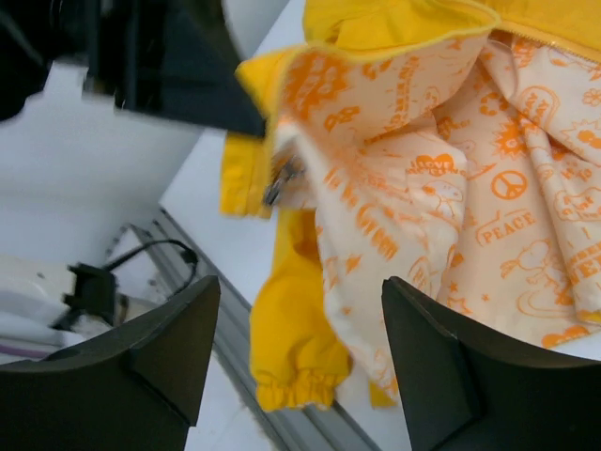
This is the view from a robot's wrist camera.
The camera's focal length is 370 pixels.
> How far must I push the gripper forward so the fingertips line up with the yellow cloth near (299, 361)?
approx. 2.0 inches
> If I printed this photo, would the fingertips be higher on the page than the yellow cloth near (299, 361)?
yes
